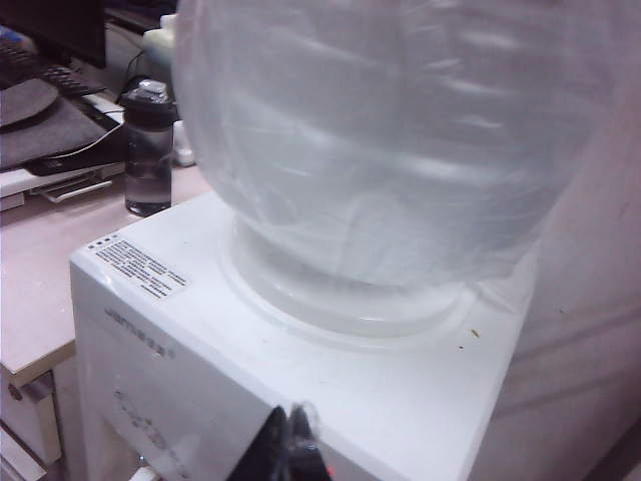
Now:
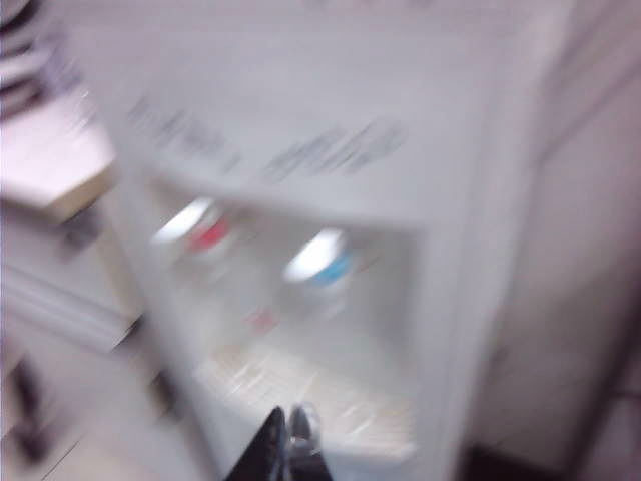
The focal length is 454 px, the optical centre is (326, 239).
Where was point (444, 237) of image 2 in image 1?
out of view
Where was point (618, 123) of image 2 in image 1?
[524, 437]
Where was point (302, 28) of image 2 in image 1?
hidden
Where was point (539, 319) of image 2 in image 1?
out of view
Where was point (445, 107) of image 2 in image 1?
out of view
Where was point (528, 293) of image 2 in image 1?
out of view
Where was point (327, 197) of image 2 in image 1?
out of view
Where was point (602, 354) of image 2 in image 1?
out of view
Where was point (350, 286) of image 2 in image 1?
out of view
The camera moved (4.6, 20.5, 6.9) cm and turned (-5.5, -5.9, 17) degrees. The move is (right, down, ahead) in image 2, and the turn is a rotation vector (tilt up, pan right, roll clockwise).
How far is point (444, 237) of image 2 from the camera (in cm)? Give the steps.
In image 1: out of view, so can't triangulate
Depth ≈ 25.3 cm
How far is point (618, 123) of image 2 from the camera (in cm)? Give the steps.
In image 1: (524, 437)
Lens distortion: small
Without the rotation = (524, 437) rotated by (5.5, 5.9, -17) degrees = (620, 323)
Disparity in y = 323 − 123 = 200 px
Pixels from centre = 323 − 239 = 84 px
Depth = (focal length × move down − pixels from centre × move ahead) ÷ disparity = (454 × 20.5 − 84 × 6.9) ÷ 200 = (9307 − 579.6) ÷ 200 = 8727.4 ÷ 200 = 43.6 cm
